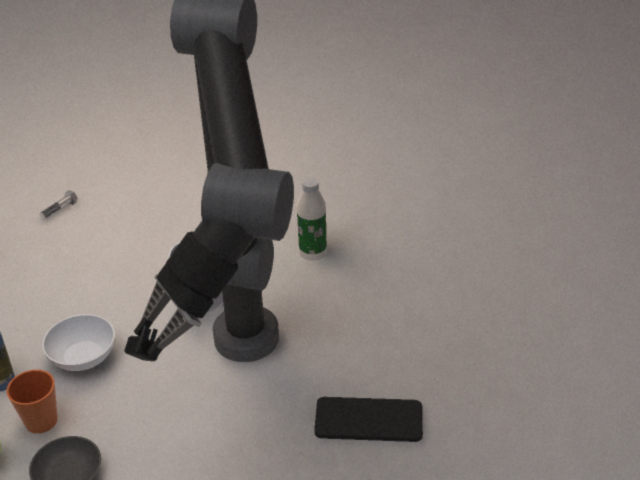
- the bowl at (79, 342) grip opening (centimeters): 11
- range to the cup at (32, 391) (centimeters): 147
